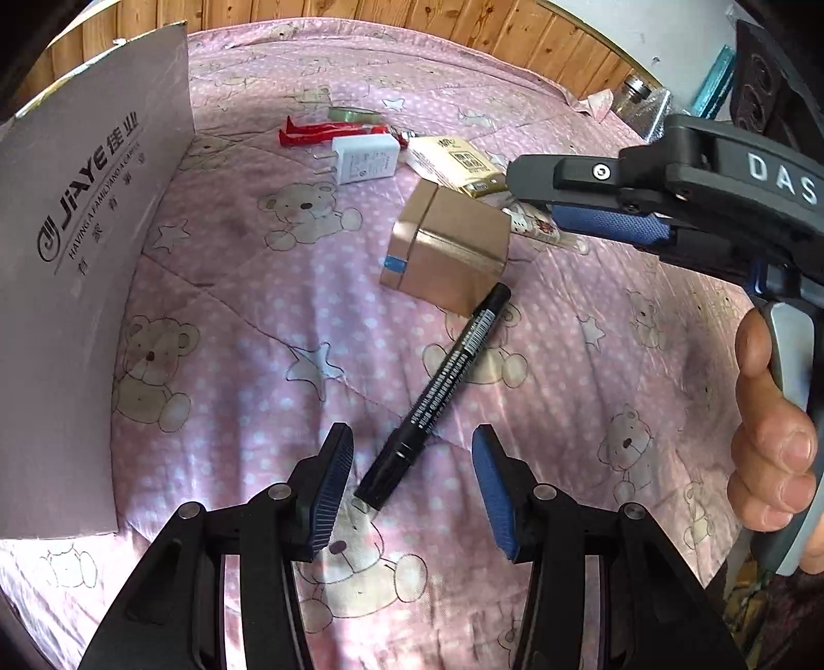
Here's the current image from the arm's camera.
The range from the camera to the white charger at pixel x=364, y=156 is 180 mm.
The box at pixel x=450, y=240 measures 52 mm across.
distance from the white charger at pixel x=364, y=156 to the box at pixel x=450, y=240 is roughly 105 mm
